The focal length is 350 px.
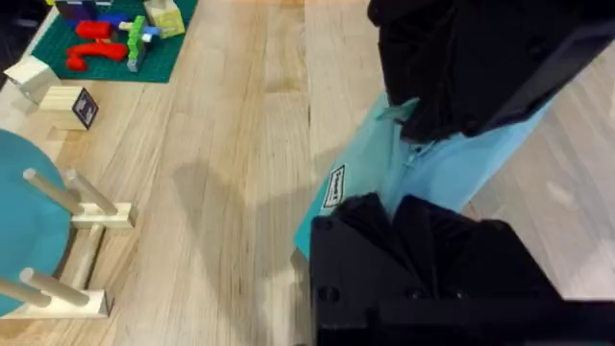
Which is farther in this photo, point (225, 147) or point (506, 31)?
point (225, 147)

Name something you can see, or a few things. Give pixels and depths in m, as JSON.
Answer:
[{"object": "wooden stand", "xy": [88, 257], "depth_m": 0.258}, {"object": "teal fabric", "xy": [433, 168], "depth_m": 0.197}]

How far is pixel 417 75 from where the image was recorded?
170 millimetres

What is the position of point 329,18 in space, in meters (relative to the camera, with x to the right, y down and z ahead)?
(0.030, -0.194, 0.431)

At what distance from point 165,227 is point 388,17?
8.75 inches

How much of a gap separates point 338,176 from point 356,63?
20.5 cm

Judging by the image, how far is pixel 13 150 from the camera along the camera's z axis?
0.730ft

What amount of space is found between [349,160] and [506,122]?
9.9 centimetres

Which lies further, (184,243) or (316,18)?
(316,18)

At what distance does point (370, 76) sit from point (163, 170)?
0.231 meters

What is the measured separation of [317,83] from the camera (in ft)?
1.216

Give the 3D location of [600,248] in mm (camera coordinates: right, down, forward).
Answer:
(234, 57, 277)

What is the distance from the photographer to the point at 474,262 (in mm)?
135

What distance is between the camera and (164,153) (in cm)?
31.9

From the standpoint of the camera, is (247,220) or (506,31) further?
(247,220)

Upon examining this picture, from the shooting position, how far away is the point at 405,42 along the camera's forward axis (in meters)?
0.167

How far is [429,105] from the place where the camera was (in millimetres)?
167

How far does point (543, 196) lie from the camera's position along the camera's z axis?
11.88 inches
